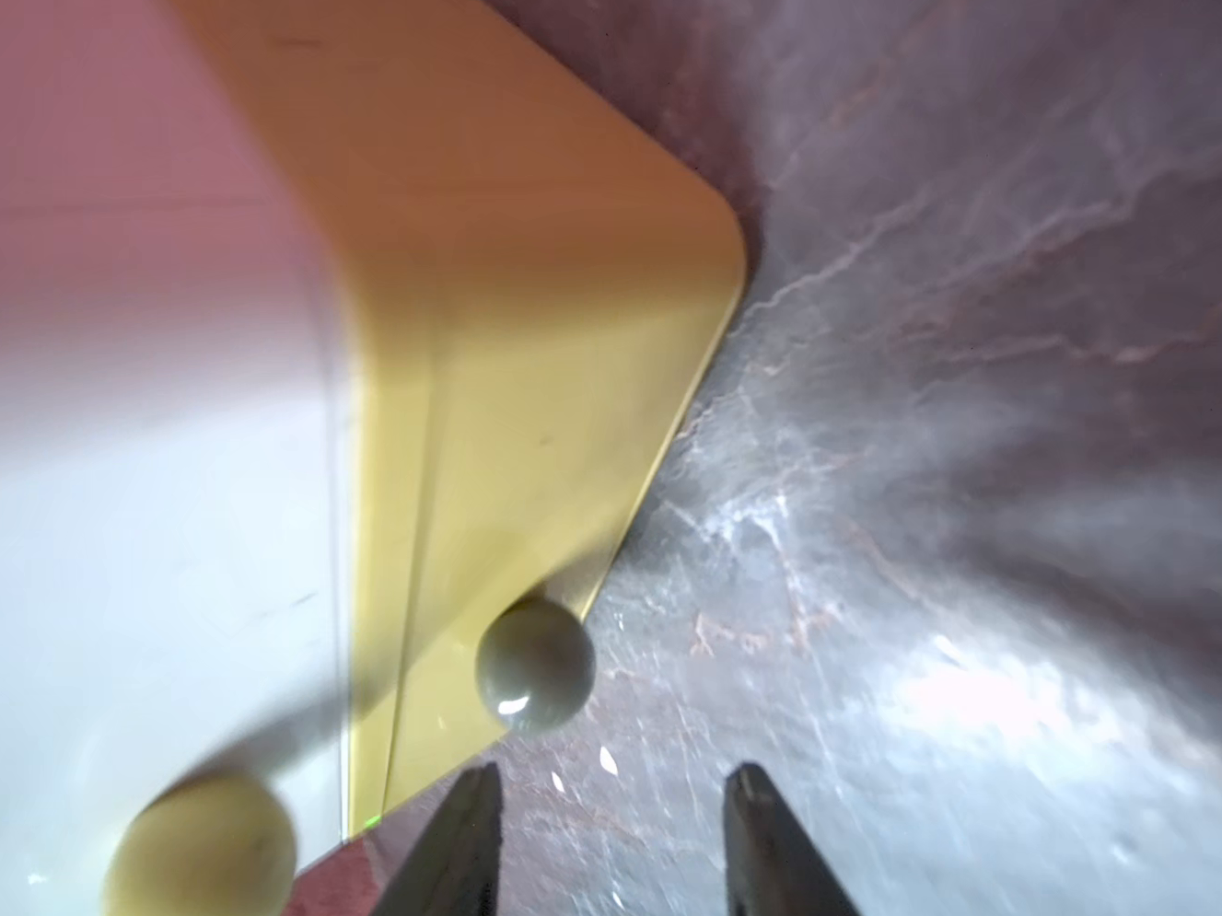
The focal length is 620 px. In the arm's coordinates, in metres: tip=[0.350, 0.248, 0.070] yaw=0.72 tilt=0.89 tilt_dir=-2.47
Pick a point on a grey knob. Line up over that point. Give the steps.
Grey knob: at (536, 653)
Where the gripper would land: (815, 645)
Gap right in the picture ~ -0.042 m
Gap up in the picture ~ -0.010 m
Picture right, in the arm's axes = (cos(yaw), sin(yaw)) = (cos(0.72), sin(0.72)) = (0.752, 0.659)
Picture up, in the arm's axes = (-sin(yaw), cos(yaw)) = (-0.659, 0.752)
Move = gap right * picture right + gap up * picture up = -0.042 * (0.752, 0.659) + (-0.010) * (-0.659, 0.752) = (-0.025, -0.035) m
New position = tip + move = (0.350, 0.248) + (-0.025, -0.035) = (0.325, 0.213) m
Length of the move = sqrt((-0.025)**2 + (-0.035)**2) = 0.043 m
Lined up to begin with (within 0.02 m)? 0.043 >= 0.02, so no
